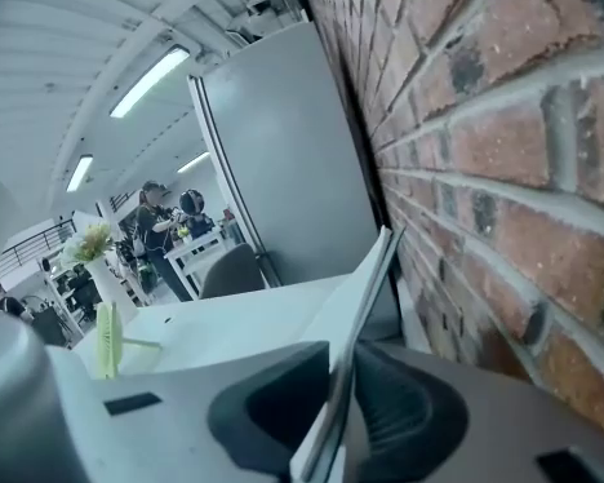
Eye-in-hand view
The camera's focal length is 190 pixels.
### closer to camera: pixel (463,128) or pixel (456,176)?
pixel (463,128)

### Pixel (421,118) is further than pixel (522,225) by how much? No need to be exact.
roughly 11 centimeters

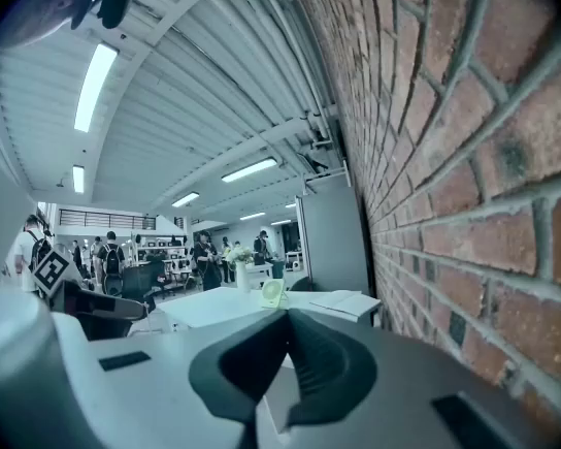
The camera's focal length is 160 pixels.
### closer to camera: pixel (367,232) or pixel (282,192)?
pixel (367,232)

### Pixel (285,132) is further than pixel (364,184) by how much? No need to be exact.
roughly 119 centimeters

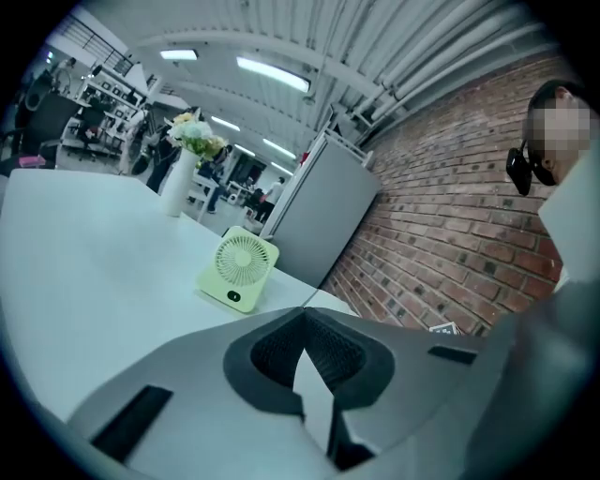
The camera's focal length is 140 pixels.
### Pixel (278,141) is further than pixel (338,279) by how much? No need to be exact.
roughly 269 centimeters

